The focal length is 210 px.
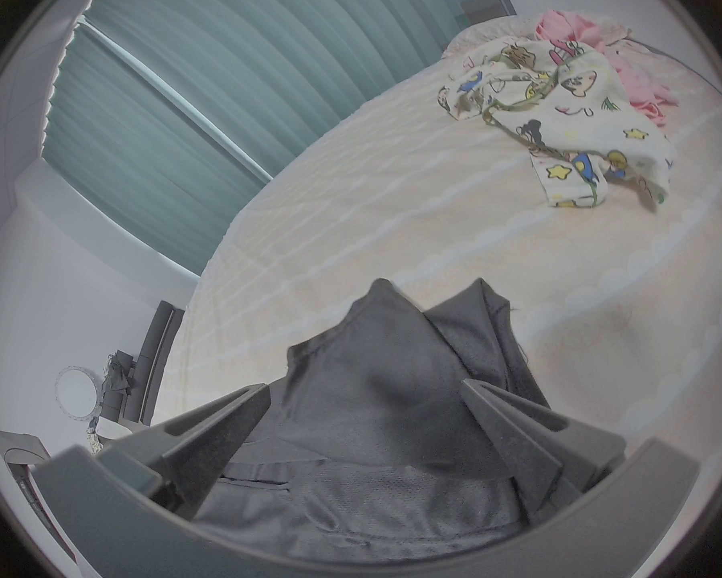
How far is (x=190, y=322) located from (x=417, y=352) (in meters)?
0.84

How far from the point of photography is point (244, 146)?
1.11m

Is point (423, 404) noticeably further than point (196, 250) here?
No

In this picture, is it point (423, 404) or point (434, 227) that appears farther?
point (434, 227)

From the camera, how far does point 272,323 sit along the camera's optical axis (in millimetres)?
277

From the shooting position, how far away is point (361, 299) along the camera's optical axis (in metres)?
0.20

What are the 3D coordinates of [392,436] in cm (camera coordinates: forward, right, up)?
(11.0, 1.9, -8.9)

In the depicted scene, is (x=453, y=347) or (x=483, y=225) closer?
(x=453, y=347)

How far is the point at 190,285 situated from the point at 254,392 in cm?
261.2

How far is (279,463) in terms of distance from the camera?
149mm

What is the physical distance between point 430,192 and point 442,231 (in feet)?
0.22

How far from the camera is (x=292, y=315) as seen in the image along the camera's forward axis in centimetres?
25.7

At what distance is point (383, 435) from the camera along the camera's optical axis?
4.45 inches

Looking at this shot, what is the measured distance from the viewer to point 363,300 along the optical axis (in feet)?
0.63

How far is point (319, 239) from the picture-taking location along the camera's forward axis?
0.31m

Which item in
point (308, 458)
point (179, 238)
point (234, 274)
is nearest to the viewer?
point (308, 458)

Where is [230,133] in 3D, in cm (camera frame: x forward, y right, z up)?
(101.6, -85.6, 101.5)

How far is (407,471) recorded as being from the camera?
95 mm

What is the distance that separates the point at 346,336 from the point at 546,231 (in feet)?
0.60

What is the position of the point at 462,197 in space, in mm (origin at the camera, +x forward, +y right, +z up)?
(184, 101, 91)

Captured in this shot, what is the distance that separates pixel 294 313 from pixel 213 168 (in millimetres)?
1635

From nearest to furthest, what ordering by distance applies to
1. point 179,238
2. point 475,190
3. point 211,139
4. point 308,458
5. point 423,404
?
1. point 423,404
2. point 308,458
3. point 475,190
4. point 211,139
5. point 179,238

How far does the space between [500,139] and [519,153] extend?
43mm
